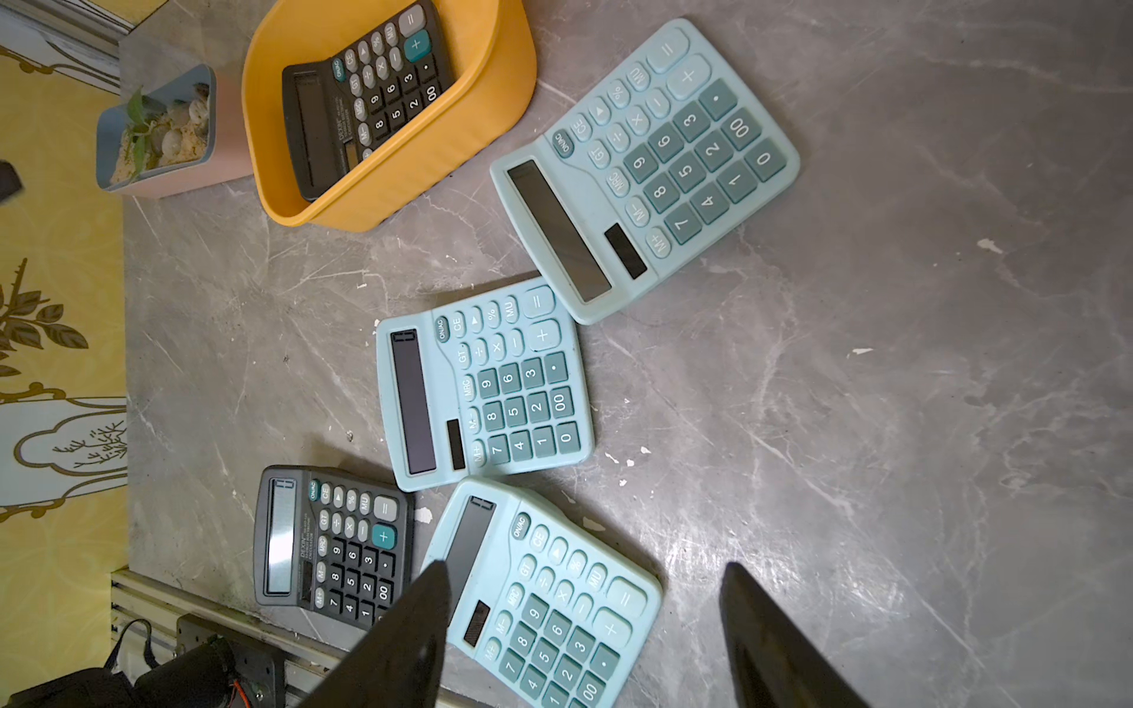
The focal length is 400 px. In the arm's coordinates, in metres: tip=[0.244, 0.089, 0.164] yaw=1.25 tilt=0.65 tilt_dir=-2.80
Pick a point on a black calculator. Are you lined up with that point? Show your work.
Black calculator: at (351, 97)
Spot straight below the gripper: (687, 452)
Gap right in the image ≈ -0.269 m
Gap up in the image ≈ 0.262 m
Image right, in the arm's axes = (cos(yaw), sin(yaw)) = (cos(1.25), sin(1.25)) = (0.315, 0.949)
Image up, in the arm's axes = (-sin(yaw), cos(yaw)) = (-0.949, 0.315)
Move = gap right × image right + gap up × image up = -0.269 × (0.315, 0.949) + 0.262 × (-0.949, 0.315) = (-0.333, -0.173) m
Goal = tip + move = (0.244, 0.089) + (-0.333, -0.173) = (-0.089, -0.084) m
Length of the move = √((-0.333)² + (-0.173)²) = 0.375 m
Lined up (within 0.02 m)? 0.375 ≥ 0.02, so no
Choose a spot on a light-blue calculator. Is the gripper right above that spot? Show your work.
Light-blue calculator: at (556, 606)
Spot straight below the gripper: (687, 452)
Gap right in the image ≈ -0.080 m
Gap up in the image ≈ -0.096 m
Image right, in the arm's axes = (cos(yaw), sin(yaw)) = (cos(1.25), sin(1.25)) = (0.315, 0.949)
Image up, in the arm's axes = (-sin(yaw), cos(yaw)) = (-0.949, 0.315)
Move = gap right × image right + gap up × image up = -0.080 × (0.315, 0.949) + (-0.096) × (-0.949, 0.315) = (0.066, -0.106) m
Goal = tip + move = (0.244, 0.089) + (0.066, -0.106) = (0.310, -0.017) m
Length of the move = √(0.066² + (-0.106)²) = 0.125 m
Lined up (within 0.02 m)? 0.125 ≥ 0.02, so no
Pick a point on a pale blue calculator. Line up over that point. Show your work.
Pale blue calculator: at (670, 156)
Spot straight below the gripper: (687, 452)
Gap right in the image ≈ -0.006 m
Gap up in the image ≈ 0.167 m
Image right, in the arm's axes = (cos(yaw), sin(yaw)) = (cos(1.25), sin(1.25)) = (0.315, 0.949)
Image up, in the arm's axes = (-sin(yaw), cos(yaw)) = (-0.949, 0.315)
Move = gap right × image right + gap up × image up = -0.006 × (0.315, 0.949) + 0.167 × (-0.949, 0.315) = (-0.160, 0.047) m
Goal = tip + move = (0.244, 0.089) + (-0.160, 0.047) = (0.084, 0.136) m
Length of the move = √((-0.160)² + 0.047²) = 0.167 m
Lined up already (within 0.02 m)? 0.167 ≥ 0.02, so no
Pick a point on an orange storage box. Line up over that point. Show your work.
Orange storage box: at (301, 33)
Spot straight below the gripper: (687, 452)
Gap right in the image ≈ -0.296 m
Gap up in the image ≈ 0.304 m
Image right, in the arm's axes = (cos(yaw), sin(yaw)) = (cos(1.25), sin(1.25)) = (0.315, 0.949)
Image up, in the arm's axes = (-sin(yaw), cos(yaw)) = (-0.949, 0.315)
Move = gap right × image right + gap up × image up = -0.296 × (0.315, 0.949) + 0.304 × (-0.949, 0.315) = (-0.382, -0.185) m
Goal = tip + move = (0.244, 0.089) + (-0.382, -0.185) = (-0.138, -0.096) m
Length of the move = √((-0.382)² + (-0.185)²) = 0.424 m
Lined up already (within 0.02 m)? 0.424 ≥ 0.02, so no
